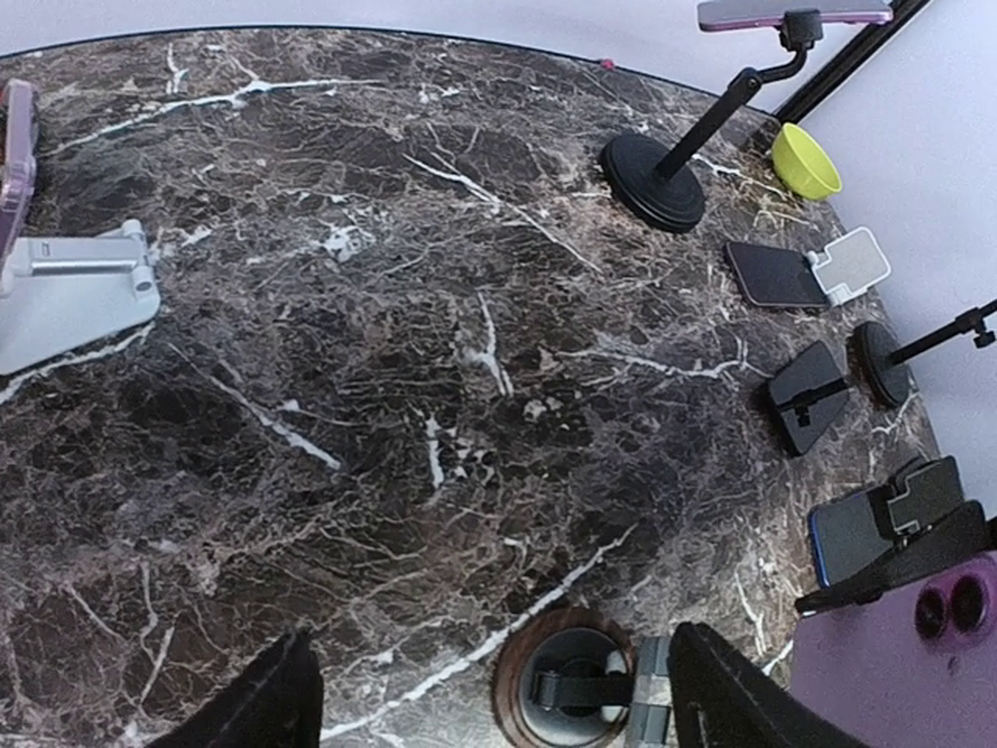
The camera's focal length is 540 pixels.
Would a robot be mistaken if it reported that the dark purple phone @ (898, 669) appears left of the brown round disc @ (517, 653) in the camera image?
Answer:
Yes
Suppose the brown round disc @ (517, 653) is dragged straight away from the dark purple phone @ (898, 669). Which way does it move in the camera's view, right or left?
Answer:
Left
If you set aside whichever of the dark purple phone @ (898, 669) and the brown round disc @ (517, 653) is farther from the camera, is the dark purple phone @ (898, 669) what remains?
Answer:
Yes
